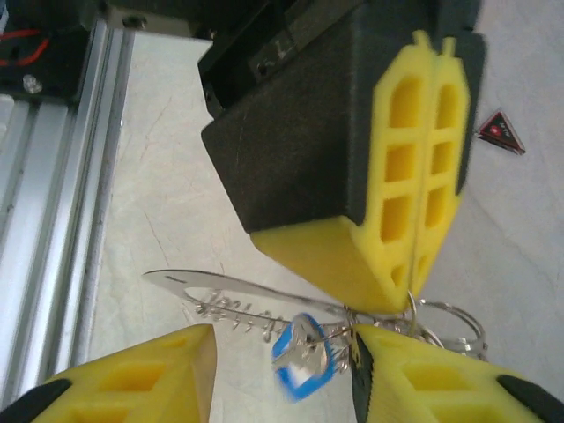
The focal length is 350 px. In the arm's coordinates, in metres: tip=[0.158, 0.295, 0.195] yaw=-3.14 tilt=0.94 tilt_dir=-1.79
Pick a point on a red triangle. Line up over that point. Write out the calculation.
Red triangle: at (496, 131)
Where the gripper would land: (211, 366)
Gap right in the picture ≈ 0.326 m
Gap up in the picture ≈ 0.266 m
Picture right, in the arm's axes = (cos(yaw), sin(yaw)) = (cos(-3.14), sin(-3.14)) = (-1.000, -0.002)
Picture up, in the arm's axes = (-sin(yaw), cos(yaw)) = (0.002, -1.000)
Move = gap right · picture right + gap up · picture up = 0.326 · (-1.000, -0.002) + 0.266 · (0.002, -1.000) = (-0.325, -0.267) m
New position = tip + move = (0.158, 0.295) + (-0.325, -0.267) = (-0.167, 0.028) m
Length of the move = √((-0.325)² + (-0.267)²) = 0.421 m
Lined up before moving (within 0.02 m)? 0.421 ≥ 0.02, so no
